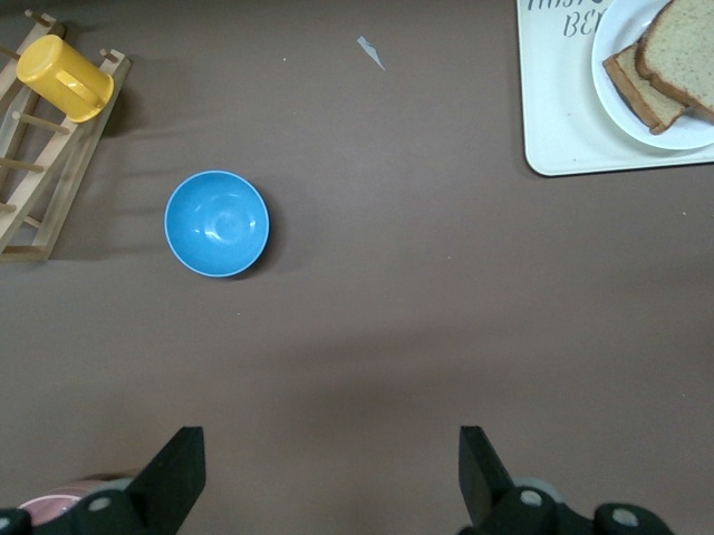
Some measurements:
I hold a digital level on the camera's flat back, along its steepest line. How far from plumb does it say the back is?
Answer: 85°
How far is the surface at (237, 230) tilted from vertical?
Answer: 87°
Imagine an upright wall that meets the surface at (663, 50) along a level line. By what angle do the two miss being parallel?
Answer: 85°
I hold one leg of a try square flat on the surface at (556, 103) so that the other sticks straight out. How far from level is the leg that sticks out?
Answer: 88°
